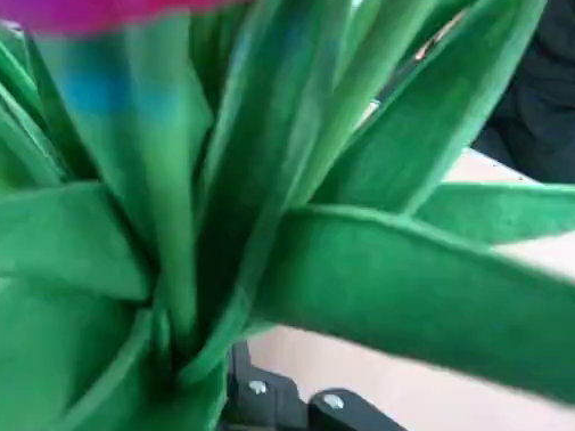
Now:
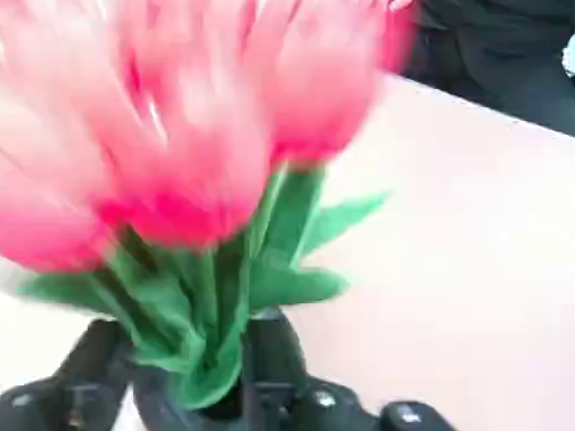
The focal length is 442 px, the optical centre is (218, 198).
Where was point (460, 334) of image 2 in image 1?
[447, 401]
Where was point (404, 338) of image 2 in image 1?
[391, 395]
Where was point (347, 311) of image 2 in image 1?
[341, 361]
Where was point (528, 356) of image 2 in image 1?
out of view
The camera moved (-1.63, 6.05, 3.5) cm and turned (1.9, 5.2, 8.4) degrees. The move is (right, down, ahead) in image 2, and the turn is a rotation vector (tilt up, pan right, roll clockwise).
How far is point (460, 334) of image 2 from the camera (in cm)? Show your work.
Same point in image 1: (447, 401)
Lens distortion: small
Corrected for the turn = (447, 401) rotated by (-1.9, -5.2, -8.4) degrees = (428, 378)
Parallax in y = 378 − 334 = 44 px
Pixels from centre = 378 − 198 = 180 px
Depth = (focal length × move down − pixels from centre × move ahead) / parallax = (442 × 6.05 − 180 × 3.5) / 44 = (2674.1 − 630) / 44 = 2044.1 / 44 = 46.5 cm
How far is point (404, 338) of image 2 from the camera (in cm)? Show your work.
Same point in image 1: (391, 395)
Lens distortion: small
Corrected for the turn = (391, 395) rotated by (-1.9, -5.2, -8.4) degrees = (375, 382)
Parallax in y = 382 − 338 = 44 px
Pixels from centre = 382 − 198 = 184 px
Depth = (focal length × move down − pixels from centre × move ahead) / parallax = (442 × 6.05 − 184 × 3.5) / 44 = (2674.1 − 644) / 44 = 2030.1 / 44 = 46.1 cm
